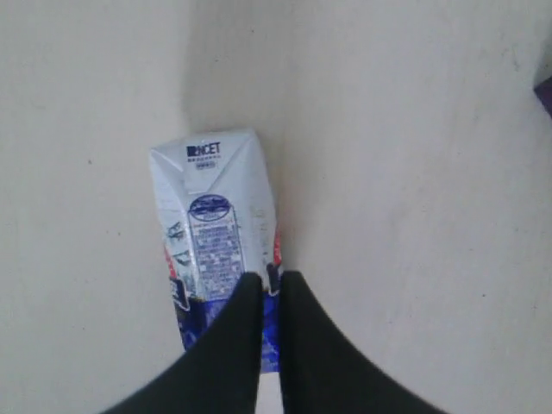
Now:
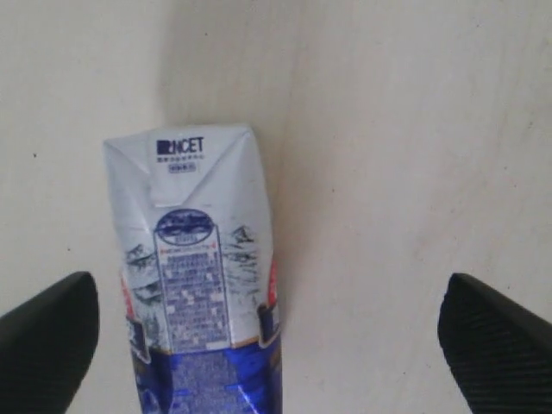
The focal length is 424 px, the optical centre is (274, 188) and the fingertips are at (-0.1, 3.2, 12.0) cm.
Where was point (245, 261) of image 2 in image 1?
[255, 231]
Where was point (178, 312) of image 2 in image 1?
[209, 270]
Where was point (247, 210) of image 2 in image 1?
[254, 193]
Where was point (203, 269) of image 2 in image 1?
[224, 238]
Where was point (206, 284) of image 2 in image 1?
[227, 248]
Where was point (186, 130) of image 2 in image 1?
[207, 137]
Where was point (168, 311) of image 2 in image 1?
[201, 269]
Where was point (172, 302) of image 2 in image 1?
[204, 262]
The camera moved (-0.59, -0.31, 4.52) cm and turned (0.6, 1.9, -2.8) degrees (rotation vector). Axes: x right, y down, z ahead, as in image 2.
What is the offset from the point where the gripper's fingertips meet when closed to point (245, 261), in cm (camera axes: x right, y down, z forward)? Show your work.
In image 1: (255, 231)
Lens distortion: small
Corrected for the turn = (255, 231) rotated by (-0.6, -1.9, 2.8) degrees = (239, 234)
Disparity in y = 234 - 261 = -27 px
Pixels from centre = 234 - 188 = 46 px
Depth = (focal length · move down - pixels from centre · move ahead) / disparity = (424 · (-0.31) - 46 · 4.52) / (-27) = (-131.44 - 207.92) / (-27) = -339.36 / (-27) = 12.6 cm
Right of the camera = (x - centre x) · depth / focal length = (245 - 274) · 12.6 / 424 = -0.9 cm
Down from the camera = (y - centre y) · depth / focal length = (261 - 188) · 12.6 / 424 = 2.2 cm
From the fingertips = (right, down, depth) - fingertips = (-0.9, 2.2, 12.6) - (-0.1, 3.2, 12.0) = (-0.8, -1.0, 0.6) cm
Between the fingers? maybe
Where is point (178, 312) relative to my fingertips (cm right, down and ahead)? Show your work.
In image 1: (209, 270)
Lens distortion: small
Corrected for the turn = (209, 270) rotated by (-0.6, -1.9, 2.8) degrees = (190, 271)
Disparity in y = 271 - 312 = -41 px
Pixels from centre = 271 - 188 = 83 px
Depth = (focal length · move down - pixels from centre · move ahead) / disparity = (424 · (-0.31) - 83 · 4.52) / (-41) = (-131.44 - 375.16) / (-41) = -506.6 / (-41) = 12.4 cm
Right of the camera = (x - centre x) · depth / focal length = (178 - 274) · 12.4 / 424 = -2.8 cm
Down from the camera = (y - centre y) · depth / focal length = (312 - 188) · 12.4 / 424 = 3.6 cm
From the fingertips = (right, down, depth) - fingertips = (-2.8, 3.6, 12.4) - (-0.1, 3.2, 12.0) = (-2.7, 0.4, 0.4) cm
Between the fingers? maybe
